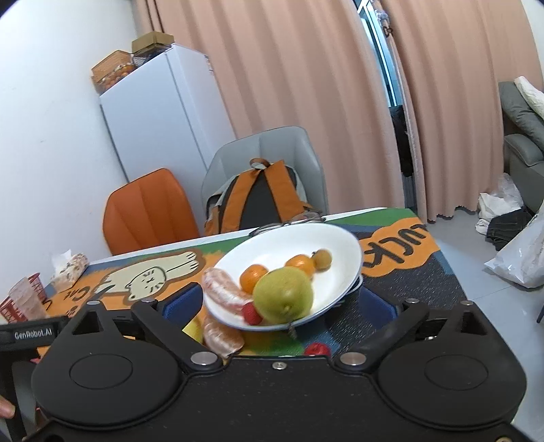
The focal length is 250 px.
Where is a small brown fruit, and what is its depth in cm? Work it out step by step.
Pixel: (322, 259)
Edges: (319, 249), (325, 270)
Size in pixels = sqrt((325 - 319)^2 + (270 - 249)^2) = 22 px
Actual size: about 2.8 cm
Depth = focal length * actual size / size in pixels = 250 * 2.8 / 22 = 31.8 cm
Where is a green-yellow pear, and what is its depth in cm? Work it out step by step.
Pixel: (283, 295)
Edges: (252, 300), (313, 291)
Size in pixels = sqrt((313 - 252)^2 + (300 - 291)^2) = 62 px
Actual size: about 6.0 cm
Depth = focal length * actual size / size in pixels = 250 * 6.0 / 62 = 24.2 cm
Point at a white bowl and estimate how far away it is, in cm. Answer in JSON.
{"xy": [343, 245], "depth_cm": 32.5}
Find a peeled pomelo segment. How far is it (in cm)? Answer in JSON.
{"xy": [223, 289], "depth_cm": 28.8}
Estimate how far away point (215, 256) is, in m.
0.475
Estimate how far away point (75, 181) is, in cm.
88.0
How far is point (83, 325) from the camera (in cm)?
6.5
